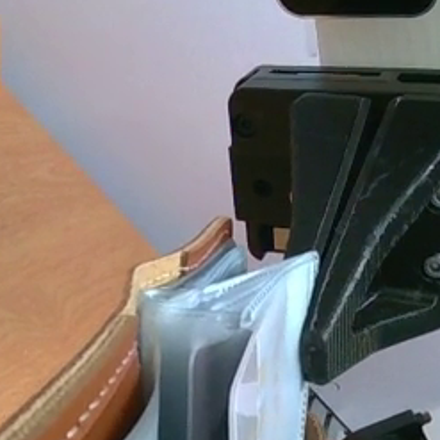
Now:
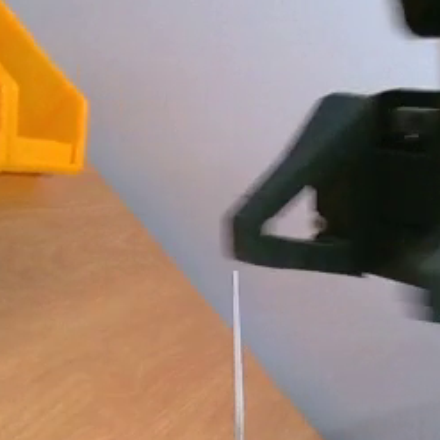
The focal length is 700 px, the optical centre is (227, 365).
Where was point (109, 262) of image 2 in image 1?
[31, 194]
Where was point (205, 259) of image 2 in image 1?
[137, 189]
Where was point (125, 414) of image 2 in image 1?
[53, 353]
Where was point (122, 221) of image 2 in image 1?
[44, 151]
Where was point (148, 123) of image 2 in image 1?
[68, 44]
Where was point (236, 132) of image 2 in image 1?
[162, 51]
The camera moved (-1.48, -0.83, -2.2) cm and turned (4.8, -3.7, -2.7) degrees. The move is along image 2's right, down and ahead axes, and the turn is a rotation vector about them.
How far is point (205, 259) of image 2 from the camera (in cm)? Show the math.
Same point in image 1: (137, 189)
Lens distortion: small
With the camera's turn undone = (137, 189) rotated by (-4.8, 3.7, 2.7) degrees = (191, 248)
Disparity in x = 191 − 205 = -14 px
Pixels from centre = 191 − 227 = -36 px
Depth = (focal length × move right − pixels from centre × move ahead) ÷ disparity = (700 × (-1.48) − (-36) × (-2.2)) ÷ (-14) = (-1036 − 79.2) ÷ (-14) = -1115.2 ÷ (-14) = 79.7 cm
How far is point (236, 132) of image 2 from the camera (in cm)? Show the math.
Same point in image 1: (162, 51)
Lens distortion: small
With the camera's turn undone = (162, 51) rotated by (-4.8, 3.7, 2.7) degrees = (222, 118)
Disparity in x = 222 − 236 = -14 px
Pixels from centre = 222 − 227 = -5 px
Depth = (focal length × move right − pixels from centre × move ahead) ÷ disparity = (700 × (-1.48) − (-5) × (-2.2)) ÷ (-14) = (-1036 − 11) ÷ (-14) = -1047 ÷ (-14) = 74.8 cm
